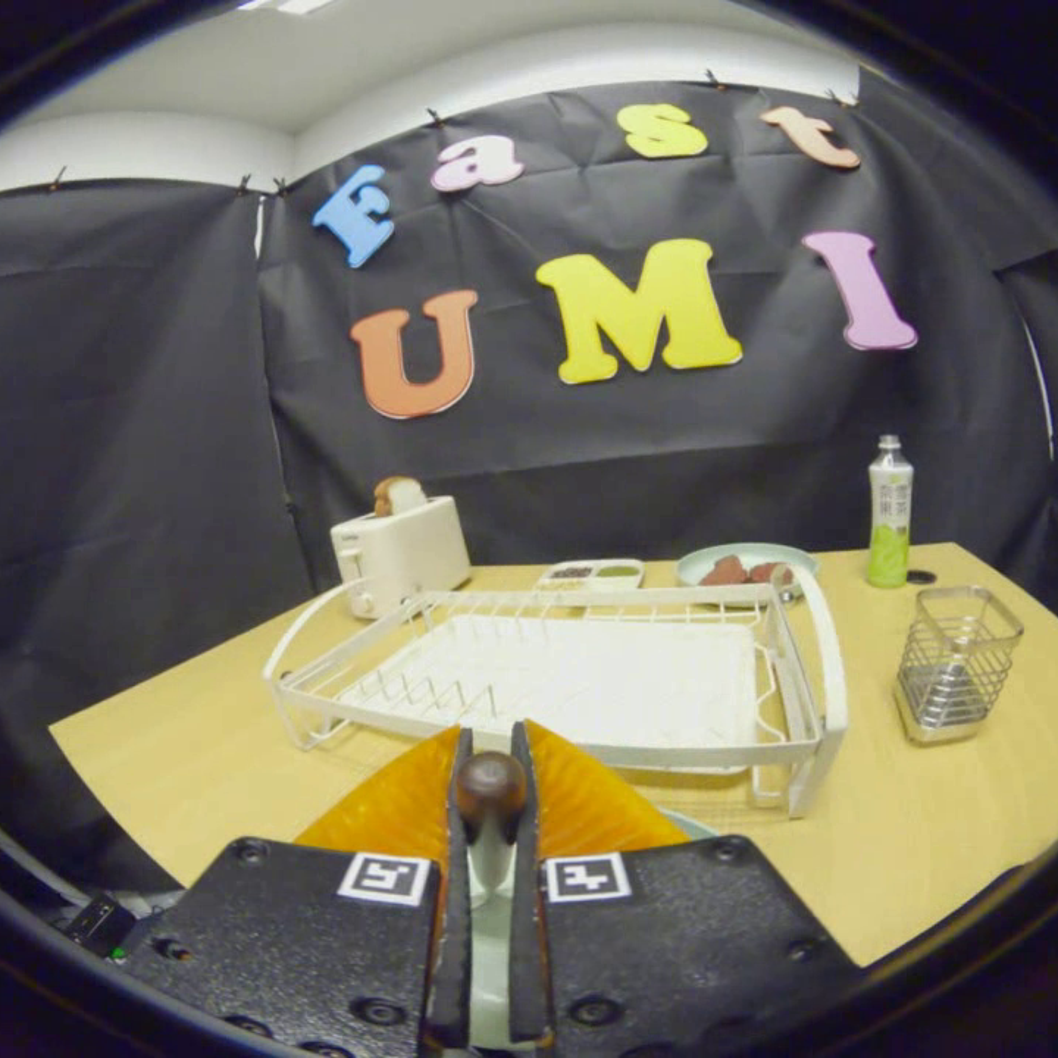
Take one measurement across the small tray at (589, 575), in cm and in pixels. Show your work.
True span ~ 16.8 cm
Edges: (544, 574), (642, 574)
Apparent span = 642 - 544 = 98 px
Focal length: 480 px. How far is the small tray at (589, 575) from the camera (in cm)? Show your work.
Distance from the camera = focal length * true span / apparent span = 480 * 16.8 / 98 = 82.3 cm
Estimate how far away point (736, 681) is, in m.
0.361
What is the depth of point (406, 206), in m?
0.830
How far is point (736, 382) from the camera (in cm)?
71.5
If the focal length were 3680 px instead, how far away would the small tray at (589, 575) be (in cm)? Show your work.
Distance from the camera = focal length * true span / apparent span = 3680 * 16.8 / 98 = 630.9 cm
